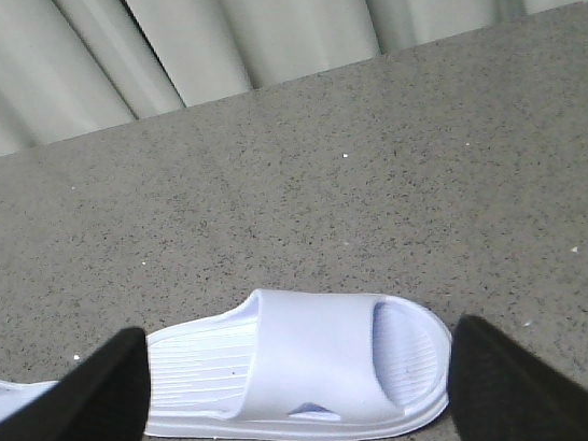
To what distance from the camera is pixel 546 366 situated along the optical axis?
0.091 metres

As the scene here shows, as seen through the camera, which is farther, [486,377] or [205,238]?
[205,238]

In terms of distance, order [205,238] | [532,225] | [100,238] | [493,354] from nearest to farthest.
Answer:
[493,354], [532,225], [205,238], [100,238]

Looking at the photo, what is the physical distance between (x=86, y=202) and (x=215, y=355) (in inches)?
12.96

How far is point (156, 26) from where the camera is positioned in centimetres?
62.9

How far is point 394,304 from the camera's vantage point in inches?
14.25

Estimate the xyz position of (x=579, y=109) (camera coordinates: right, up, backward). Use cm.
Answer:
(25.5, 9.9, -47.0)

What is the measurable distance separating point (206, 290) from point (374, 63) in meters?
0.350

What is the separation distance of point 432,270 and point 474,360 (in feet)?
1.016

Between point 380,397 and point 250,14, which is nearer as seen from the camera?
point 380,397

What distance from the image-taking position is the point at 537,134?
0.465 meters

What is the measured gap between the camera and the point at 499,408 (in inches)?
3.60

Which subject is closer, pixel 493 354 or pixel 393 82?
pixel 493 354

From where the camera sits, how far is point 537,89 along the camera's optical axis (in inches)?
19.93

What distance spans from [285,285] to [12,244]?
1.188 ft

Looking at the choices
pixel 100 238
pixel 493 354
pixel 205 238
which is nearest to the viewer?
pixel 493 354

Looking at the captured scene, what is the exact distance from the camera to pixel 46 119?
75.3cm

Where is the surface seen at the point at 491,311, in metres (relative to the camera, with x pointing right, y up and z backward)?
(0.136, -0.063, -0.363)

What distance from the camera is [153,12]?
61.7cm

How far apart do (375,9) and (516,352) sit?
59.9cm

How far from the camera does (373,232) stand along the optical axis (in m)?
0.449

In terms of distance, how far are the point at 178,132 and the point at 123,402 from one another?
60.4 cm

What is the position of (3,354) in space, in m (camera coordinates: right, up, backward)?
(-0.266, -0.123, -0.492)
